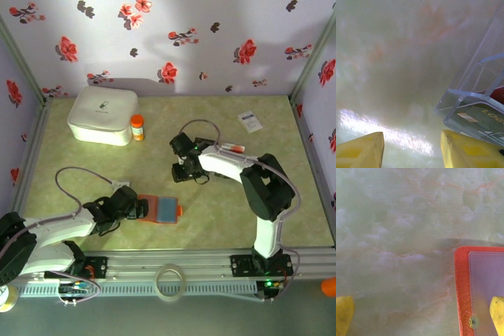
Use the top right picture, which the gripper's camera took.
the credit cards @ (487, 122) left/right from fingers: Right by 0.044 m
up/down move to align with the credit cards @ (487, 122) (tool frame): Up by 0.018 m
